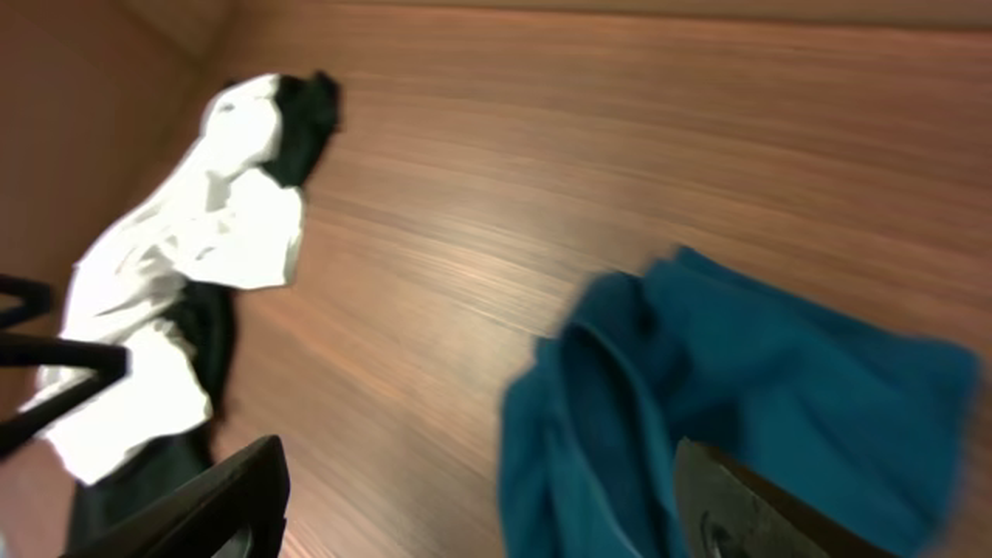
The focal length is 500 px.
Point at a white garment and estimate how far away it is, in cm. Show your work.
Pixel: (211, 231)
Opposite edges: (67, 469), (278, 111)
Apparent span = sqrt((278 - 67)**2 + (469 - 111)**2) = 416 px
True span ~ 44.0 cm
Distance from the camera = focal length * true span / apparent span = 500 * 44.0 / 416 = 52.9 cm
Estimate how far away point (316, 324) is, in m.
0.477
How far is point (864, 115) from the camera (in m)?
0.315
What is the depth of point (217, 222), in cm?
54.3
